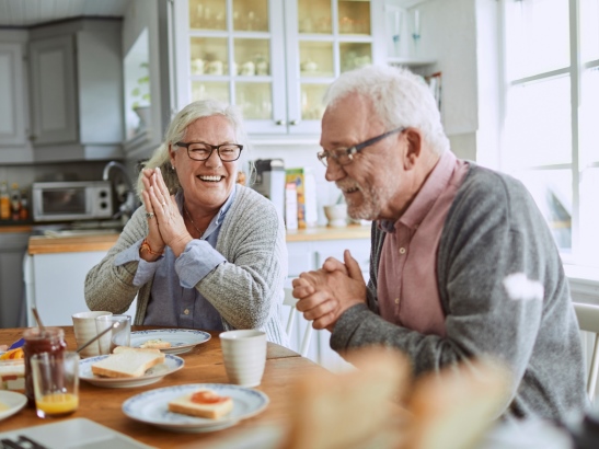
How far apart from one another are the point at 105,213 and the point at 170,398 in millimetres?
4749

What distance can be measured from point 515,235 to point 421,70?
3066 mm

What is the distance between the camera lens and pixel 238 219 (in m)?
2.03

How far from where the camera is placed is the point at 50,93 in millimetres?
5547

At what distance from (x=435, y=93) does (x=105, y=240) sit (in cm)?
191

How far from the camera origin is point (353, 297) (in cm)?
138

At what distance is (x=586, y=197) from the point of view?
3118mm

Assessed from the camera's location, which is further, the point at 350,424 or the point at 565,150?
the point at 565,150

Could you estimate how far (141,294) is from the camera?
6.71 ft

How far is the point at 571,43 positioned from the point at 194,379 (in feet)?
8.16

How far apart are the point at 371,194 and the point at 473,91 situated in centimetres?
248

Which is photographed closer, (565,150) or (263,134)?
(565,150)

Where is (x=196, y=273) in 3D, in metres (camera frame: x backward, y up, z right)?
(-1.80, -0.12, -0.25)

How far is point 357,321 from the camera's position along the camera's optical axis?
4.33 ft

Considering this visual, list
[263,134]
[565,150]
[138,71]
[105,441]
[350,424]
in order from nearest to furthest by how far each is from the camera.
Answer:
[350,424] → [105,441] → [565,150] → [263,134] → [138,71]

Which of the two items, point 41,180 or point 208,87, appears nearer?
point 208,87

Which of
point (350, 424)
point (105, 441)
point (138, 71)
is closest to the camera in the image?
point (350, 424)

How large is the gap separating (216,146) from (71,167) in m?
4.33

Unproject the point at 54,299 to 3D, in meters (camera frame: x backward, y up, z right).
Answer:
(-3.32, -0.34, -1.13)

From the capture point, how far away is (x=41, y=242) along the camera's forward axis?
3.51m

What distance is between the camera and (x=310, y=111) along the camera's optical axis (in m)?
3.99

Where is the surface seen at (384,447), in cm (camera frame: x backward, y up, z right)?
(-36, -11, 4)

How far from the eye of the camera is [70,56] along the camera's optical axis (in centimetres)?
549
